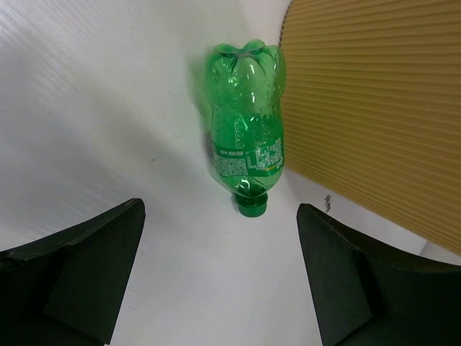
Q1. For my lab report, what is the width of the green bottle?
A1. 5.5 cm.

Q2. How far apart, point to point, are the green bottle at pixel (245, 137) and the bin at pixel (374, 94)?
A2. 9.4 cm.

